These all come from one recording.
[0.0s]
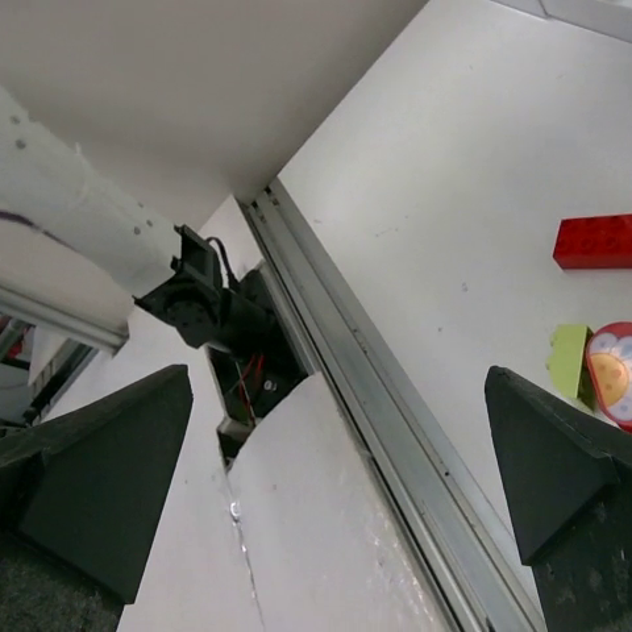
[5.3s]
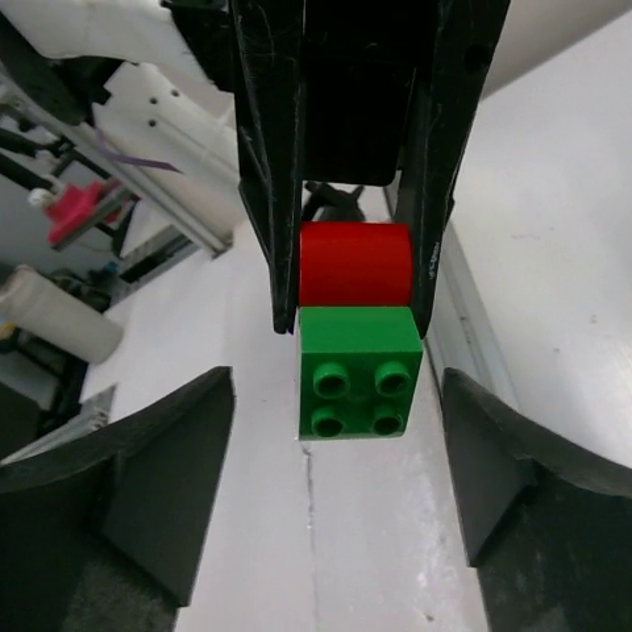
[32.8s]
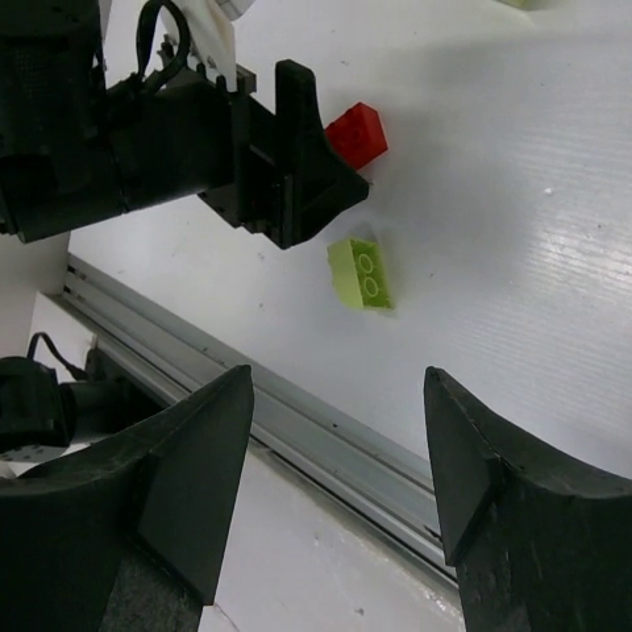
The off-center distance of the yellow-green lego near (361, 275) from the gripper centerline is 0.3 inches right.
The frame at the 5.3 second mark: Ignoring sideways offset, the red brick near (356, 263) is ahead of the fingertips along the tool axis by 0.9 inches.
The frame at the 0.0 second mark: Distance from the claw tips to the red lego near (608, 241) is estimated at 10.3 inches.
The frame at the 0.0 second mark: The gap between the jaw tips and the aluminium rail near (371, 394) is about 11.9 inches.
